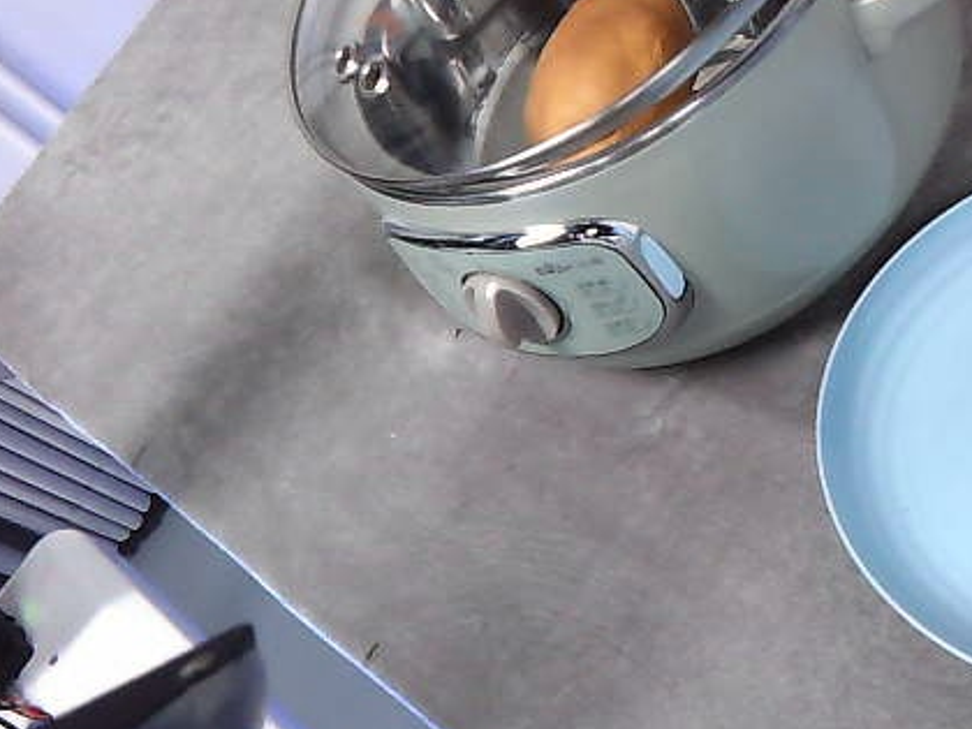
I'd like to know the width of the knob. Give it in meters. 0.039
